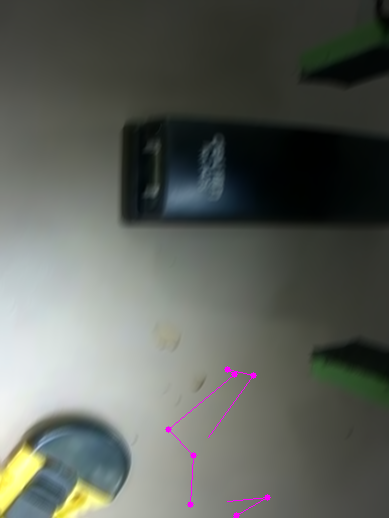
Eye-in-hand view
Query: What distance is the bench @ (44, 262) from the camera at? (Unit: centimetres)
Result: 14.9 centimeters from the camera.
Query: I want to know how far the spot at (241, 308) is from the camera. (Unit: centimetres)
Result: Depth: 18.2 centimeters.
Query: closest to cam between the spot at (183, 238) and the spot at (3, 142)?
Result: The spot at (3, 142), I think.
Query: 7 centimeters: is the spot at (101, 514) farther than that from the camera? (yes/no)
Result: Yes
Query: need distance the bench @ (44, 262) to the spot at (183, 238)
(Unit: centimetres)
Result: It's about 4.8 centimeters.
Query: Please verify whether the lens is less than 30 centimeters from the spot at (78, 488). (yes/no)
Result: Yes
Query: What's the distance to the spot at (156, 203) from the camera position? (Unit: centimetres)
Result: 13.5 centimeters, roughly.
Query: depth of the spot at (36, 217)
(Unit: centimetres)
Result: I'd estimate 14.6 centimeters.
